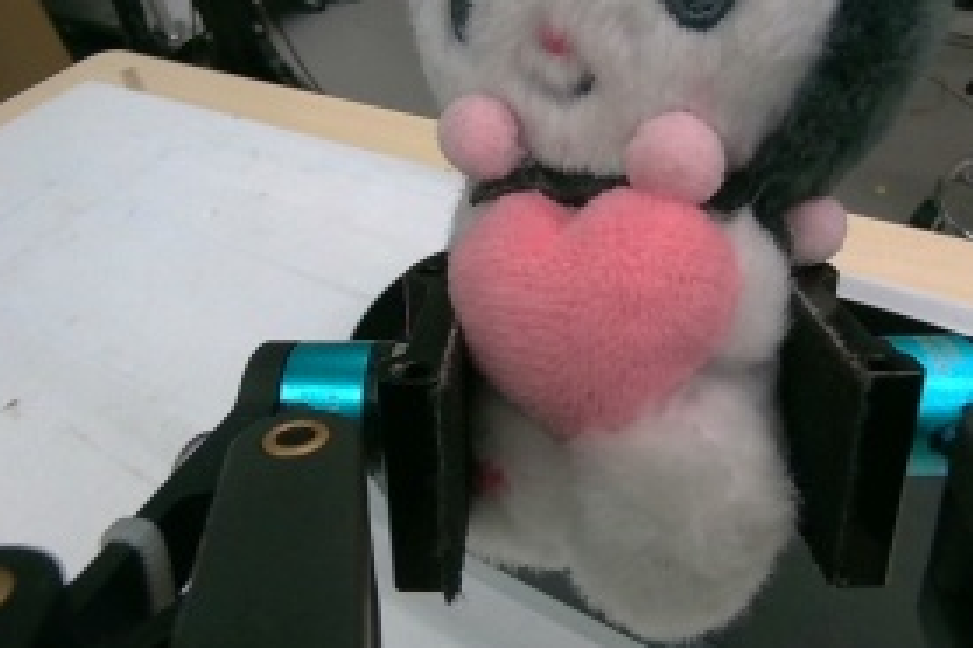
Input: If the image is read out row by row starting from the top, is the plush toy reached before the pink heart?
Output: Yes
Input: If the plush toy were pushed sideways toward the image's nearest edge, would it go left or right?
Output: Right
